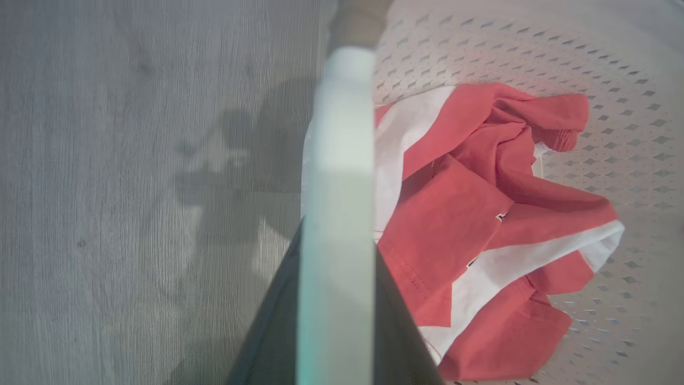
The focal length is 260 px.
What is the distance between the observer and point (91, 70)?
0.332 meters

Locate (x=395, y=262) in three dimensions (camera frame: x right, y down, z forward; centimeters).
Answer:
(3.4, 4.8, 16.2)

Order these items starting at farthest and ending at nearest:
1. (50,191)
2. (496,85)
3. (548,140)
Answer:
(50,191) > (548,140) > (496,85)

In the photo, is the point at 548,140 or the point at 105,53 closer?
the point at 548,140

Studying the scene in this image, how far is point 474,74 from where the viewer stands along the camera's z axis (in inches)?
7.11

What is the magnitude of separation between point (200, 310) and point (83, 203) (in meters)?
0.215

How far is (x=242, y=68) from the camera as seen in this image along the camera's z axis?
1.269ft

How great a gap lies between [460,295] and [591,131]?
18.4 cm

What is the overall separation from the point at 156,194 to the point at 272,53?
0.267m

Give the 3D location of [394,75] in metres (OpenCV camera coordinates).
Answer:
(0.034, -0.071, 0.166)

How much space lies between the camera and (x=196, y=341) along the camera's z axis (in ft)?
1.246

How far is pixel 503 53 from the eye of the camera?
0.169m

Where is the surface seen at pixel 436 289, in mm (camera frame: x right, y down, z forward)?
(56, 62, 153)

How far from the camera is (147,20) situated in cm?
34.9

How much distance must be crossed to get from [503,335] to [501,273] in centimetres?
5.4

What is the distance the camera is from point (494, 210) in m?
0.155

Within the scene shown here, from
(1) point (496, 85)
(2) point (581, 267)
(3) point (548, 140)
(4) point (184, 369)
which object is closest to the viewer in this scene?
(2) point (581, 267)

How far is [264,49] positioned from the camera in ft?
1.295

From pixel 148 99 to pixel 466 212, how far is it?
0.417 metres

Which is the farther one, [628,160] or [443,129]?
[628,160]

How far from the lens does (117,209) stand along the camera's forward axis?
344mm

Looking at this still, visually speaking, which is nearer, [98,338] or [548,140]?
[548,140]

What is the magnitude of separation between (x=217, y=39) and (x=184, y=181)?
0.212 meters
